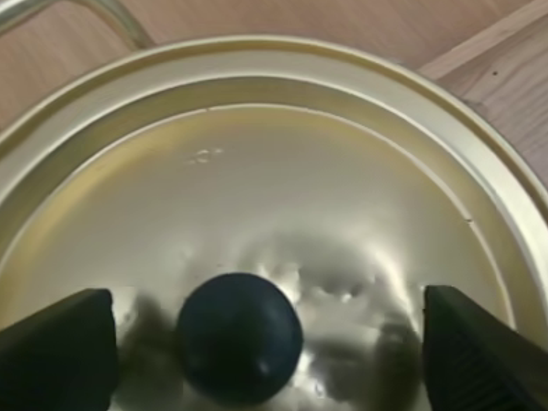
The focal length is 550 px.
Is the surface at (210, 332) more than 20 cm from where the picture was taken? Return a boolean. False
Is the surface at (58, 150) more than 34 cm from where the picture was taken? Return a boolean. False
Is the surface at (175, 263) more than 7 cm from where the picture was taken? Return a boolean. True
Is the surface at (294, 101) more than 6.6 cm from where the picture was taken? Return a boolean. True
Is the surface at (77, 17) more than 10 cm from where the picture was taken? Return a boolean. True
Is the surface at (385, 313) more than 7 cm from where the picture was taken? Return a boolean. True
